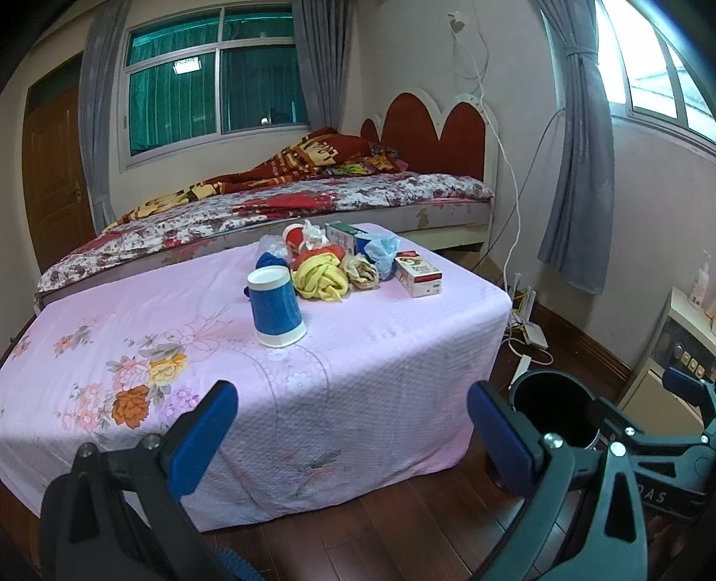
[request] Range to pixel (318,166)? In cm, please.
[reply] Around 153 cm.
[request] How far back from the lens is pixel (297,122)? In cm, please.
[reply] Roughly 194 cm.
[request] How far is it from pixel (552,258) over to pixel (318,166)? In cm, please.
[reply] Best guess: 138 cm.
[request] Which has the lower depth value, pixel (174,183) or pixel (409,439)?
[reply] Closer: pixel (409,439)
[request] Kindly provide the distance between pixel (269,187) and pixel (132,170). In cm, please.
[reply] Close to 135 cm.
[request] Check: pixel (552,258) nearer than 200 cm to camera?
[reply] yes
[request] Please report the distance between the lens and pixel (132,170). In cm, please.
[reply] Its depth is about 144 cm.
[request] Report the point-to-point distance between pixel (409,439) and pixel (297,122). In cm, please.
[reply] Roughly 241 cm in a straight line.
